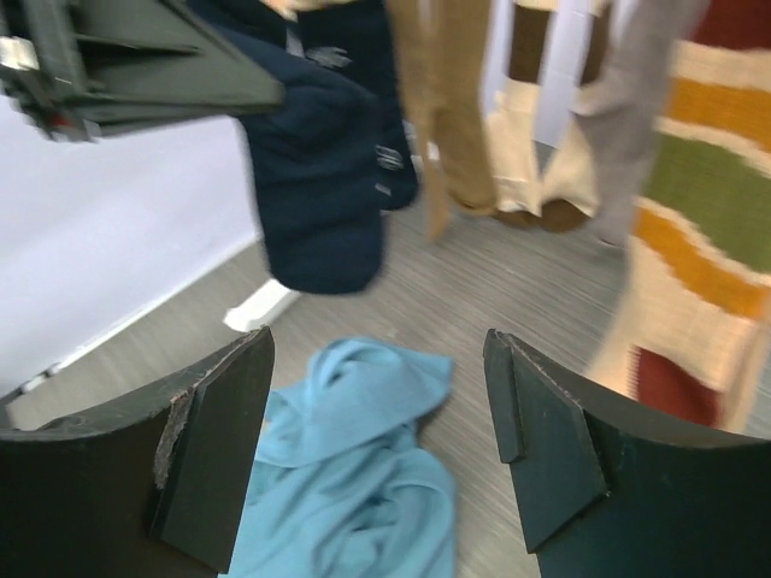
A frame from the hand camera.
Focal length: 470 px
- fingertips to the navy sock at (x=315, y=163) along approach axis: 5.0 in
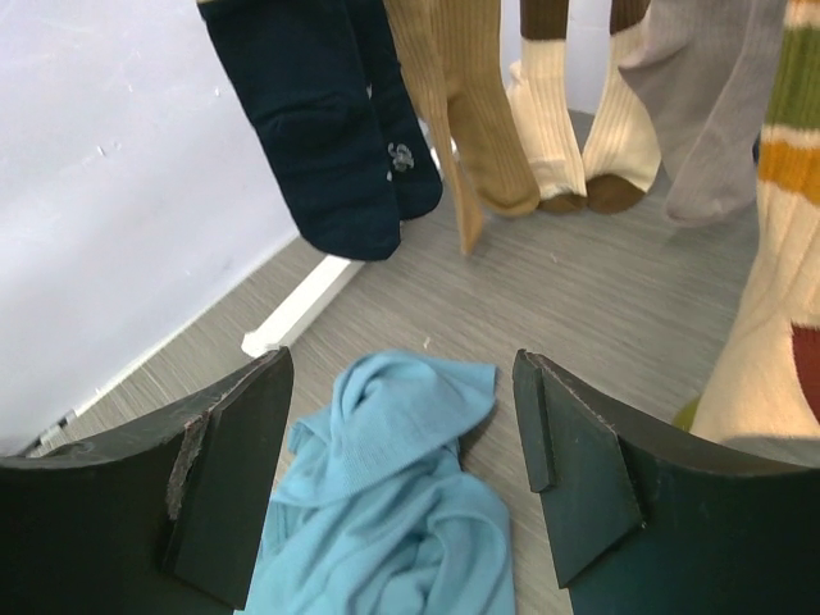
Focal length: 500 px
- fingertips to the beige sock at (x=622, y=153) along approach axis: 12.8 in
